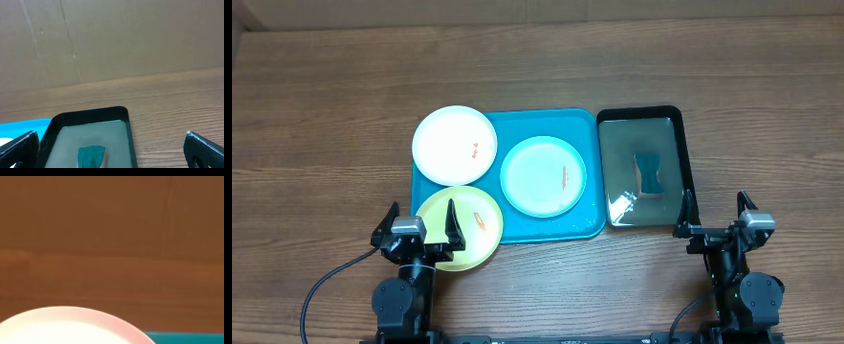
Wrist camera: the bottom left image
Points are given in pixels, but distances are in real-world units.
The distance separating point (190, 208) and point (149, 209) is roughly seventy millimetres.
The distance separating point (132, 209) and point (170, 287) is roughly one hundred fifty-three millimetres.
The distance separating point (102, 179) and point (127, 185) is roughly forty-three millimetres.
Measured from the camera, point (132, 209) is six hundred eight millimetres away.
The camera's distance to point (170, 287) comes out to five hundred forty-two millimetres.
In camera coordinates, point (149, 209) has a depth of six hundred thirteen millimetres.
